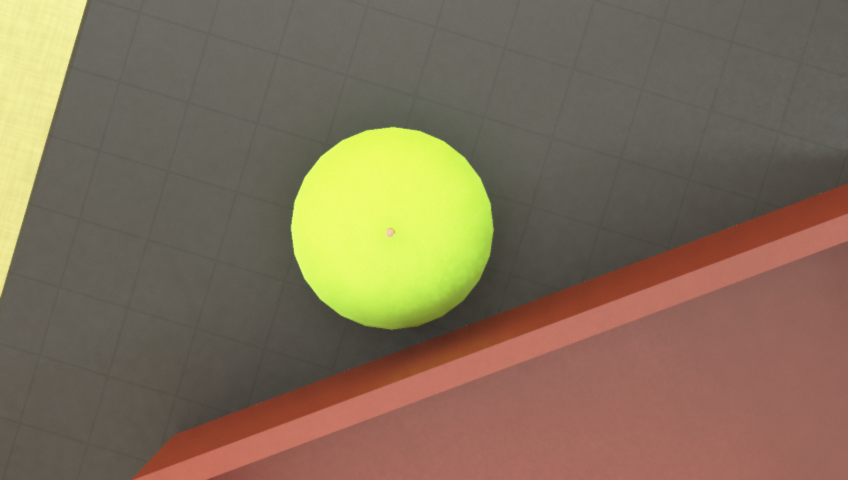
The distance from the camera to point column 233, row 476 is 49.8 cm.
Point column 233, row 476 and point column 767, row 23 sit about 22.6 cm from each other.
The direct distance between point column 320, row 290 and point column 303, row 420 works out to 4.8 cm.
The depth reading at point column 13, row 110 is 134.8 cm.
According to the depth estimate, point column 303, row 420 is 42.4 cm from the camera.
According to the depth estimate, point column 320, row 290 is 45.7 cm from the camera.
